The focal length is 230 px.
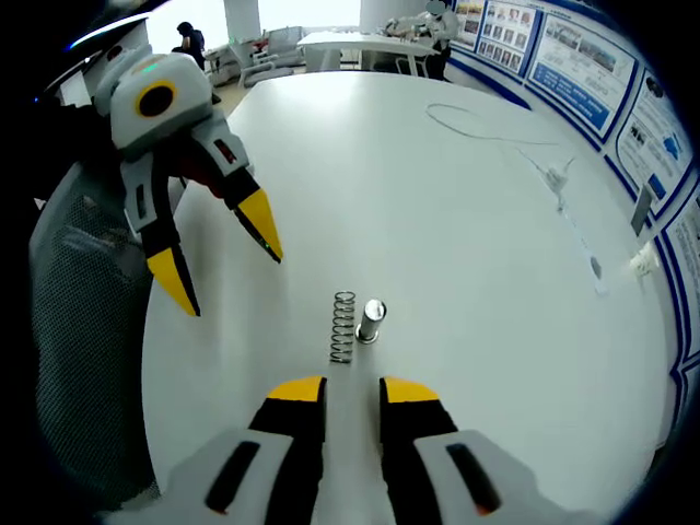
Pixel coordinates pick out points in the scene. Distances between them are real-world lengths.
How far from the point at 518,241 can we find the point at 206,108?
1.068 ft

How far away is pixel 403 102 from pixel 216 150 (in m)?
0.413

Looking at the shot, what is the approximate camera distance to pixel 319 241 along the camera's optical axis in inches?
8.02

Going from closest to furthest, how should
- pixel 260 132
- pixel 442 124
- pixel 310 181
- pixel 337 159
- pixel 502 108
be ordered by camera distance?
pixel 310 181, pixel 337 159, pixel 260 132, pixel 442 124, pixel 502 108

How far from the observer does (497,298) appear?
7.22 inches

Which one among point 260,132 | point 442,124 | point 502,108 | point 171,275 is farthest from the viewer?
point 502,108

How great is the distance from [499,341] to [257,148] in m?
0.372

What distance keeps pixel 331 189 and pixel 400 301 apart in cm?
13.8

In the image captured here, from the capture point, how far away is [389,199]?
23.1 cm

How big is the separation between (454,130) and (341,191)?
10.62 inches

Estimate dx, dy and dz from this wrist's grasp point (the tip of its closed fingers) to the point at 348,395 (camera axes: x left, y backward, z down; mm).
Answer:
(8, -20, 26)

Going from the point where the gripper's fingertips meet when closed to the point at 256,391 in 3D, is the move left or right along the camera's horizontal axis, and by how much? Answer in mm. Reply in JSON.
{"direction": "left", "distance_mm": 76}

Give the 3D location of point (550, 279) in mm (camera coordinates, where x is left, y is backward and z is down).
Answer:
(-228, -195, 10)

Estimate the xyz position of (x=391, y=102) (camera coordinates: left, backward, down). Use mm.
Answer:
(-74, -368, -337)

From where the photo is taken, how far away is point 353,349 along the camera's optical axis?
16.1 centimetres

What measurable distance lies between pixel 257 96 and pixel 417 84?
0.412 m

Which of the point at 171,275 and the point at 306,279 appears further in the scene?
the point at 306,279

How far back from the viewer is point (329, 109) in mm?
337

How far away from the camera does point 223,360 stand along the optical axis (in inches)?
5.93

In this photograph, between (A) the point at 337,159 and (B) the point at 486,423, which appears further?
(A) the point at 337,159

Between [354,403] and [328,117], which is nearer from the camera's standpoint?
[354,403]

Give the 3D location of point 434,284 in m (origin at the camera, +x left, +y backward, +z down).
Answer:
(-0.069, -0.188, 0.012)

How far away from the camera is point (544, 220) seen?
23.9cm

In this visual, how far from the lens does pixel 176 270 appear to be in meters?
0.113

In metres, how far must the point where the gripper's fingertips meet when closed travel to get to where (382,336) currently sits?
0.046

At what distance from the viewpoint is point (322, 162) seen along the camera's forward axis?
258 millimetres

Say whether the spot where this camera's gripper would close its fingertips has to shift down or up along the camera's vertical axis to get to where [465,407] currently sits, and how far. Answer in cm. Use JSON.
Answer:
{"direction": "down", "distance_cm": 4.4}
